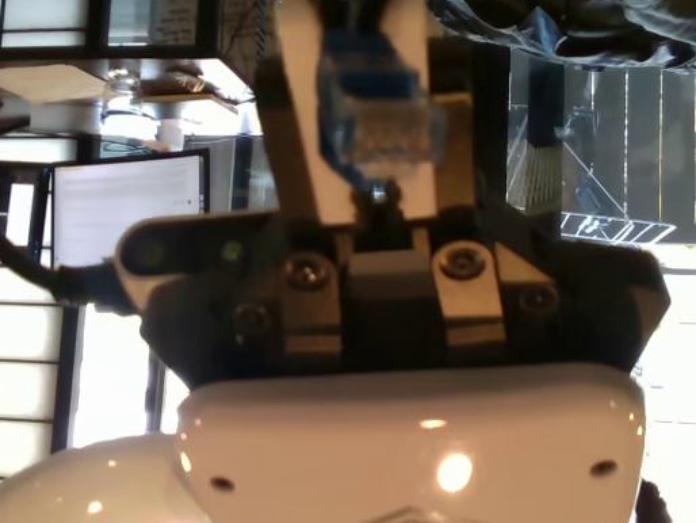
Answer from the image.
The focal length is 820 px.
Prompt: What is the depth value of pixel (60, 86)?
Response: 193 cm

Prompt: Which one's further back, pixel (38, 174) or pixel (589, 175)?
Response: Pixel (589, 175)

Prompt: camera to pixel (19, 454) distance pls
Response: 276 cm

Prompt: Determine whether pixel (102, 397) is positioned farther from the camera than pixel (132, 53). Yes or no?
Response: Yes

Prompt: Need depth of pixel (171, 16) from the camera.
Response: 254 cm

